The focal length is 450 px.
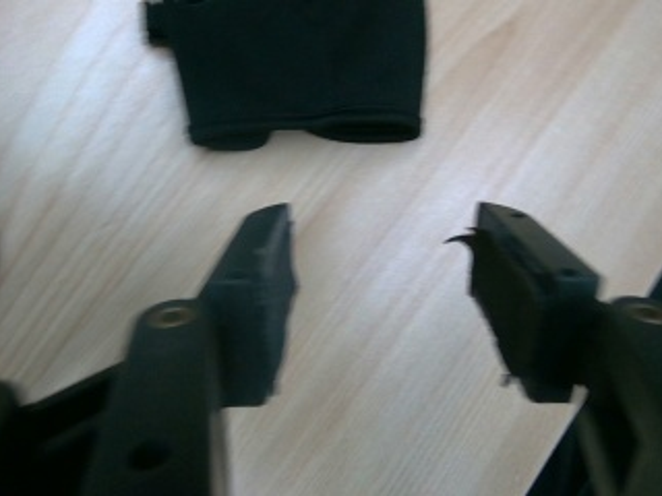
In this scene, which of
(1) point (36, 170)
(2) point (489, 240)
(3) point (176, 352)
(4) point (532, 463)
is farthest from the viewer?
(4) point (532, 463)

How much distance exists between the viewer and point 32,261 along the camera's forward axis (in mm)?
149

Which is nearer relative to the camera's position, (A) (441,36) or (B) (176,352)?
(B) (176,352)

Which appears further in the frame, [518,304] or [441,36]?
[441,36]

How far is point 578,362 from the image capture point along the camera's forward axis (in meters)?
0.079

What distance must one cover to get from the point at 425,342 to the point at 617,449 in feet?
0.348

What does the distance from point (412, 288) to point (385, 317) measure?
15mm

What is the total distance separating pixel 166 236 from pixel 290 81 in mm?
68

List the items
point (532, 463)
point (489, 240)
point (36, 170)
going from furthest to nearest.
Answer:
point (532, 463) > point (36, 170) > point (489, 240)

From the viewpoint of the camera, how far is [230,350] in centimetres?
8.2

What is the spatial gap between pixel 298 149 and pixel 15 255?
99 millimetres

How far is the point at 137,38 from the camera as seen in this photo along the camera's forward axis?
6.20 inches

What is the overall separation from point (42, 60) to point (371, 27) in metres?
0.111

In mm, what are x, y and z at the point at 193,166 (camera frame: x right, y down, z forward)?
(-48, -29, 159)

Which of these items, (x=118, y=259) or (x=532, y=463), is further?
(x=532, y=463)

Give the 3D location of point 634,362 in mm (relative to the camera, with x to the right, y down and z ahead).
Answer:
(43, 16, 60)

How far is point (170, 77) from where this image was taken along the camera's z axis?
159mm

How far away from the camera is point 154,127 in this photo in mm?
157

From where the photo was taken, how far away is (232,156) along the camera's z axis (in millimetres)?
161

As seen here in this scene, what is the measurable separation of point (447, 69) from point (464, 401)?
13.2cm

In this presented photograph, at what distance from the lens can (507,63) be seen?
7.16 inches

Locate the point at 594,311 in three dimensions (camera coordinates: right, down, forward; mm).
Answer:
(45, 11, 75)

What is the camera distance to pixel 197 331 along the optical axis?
7.2 centimetres
